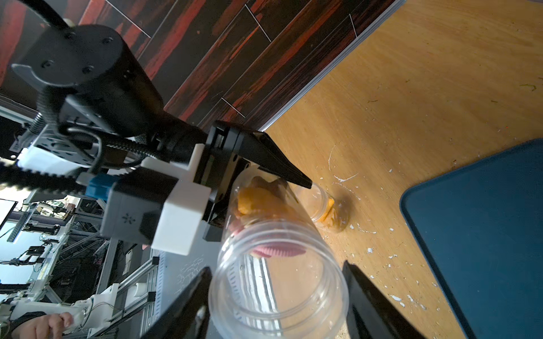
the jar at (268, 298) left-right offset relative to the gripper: Left 0.4 cm
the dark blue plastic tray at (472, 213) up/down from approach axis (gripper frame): Down 9.7 cm
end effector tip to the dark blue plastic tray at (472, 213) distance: 35.2 cm
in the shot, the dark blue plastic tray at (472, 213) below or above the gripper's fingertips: Above
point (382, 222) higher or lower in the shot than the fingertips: Higher
